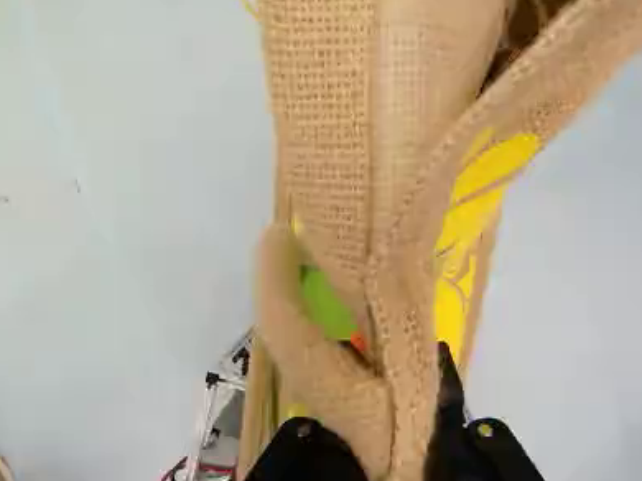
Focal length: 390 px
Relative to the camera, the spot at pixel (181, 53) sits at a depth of one hundred twenty-two centimetres.
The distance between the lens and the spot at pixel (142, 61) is one hundred twenty-five centimetres.
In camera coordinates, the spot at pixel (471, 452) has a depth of eleven centimetres.
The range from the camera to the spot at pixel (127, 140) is one hundred twenty-nine centimetres.
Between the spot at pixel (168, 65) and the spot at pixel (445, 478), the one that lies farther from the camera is the spot at pixel (168, 65).
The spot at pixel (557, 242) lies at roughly one hundred ten centimetres from the camera.
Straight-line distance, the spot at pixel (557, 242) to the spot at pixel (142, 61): one hundred thirty-two centimetres.
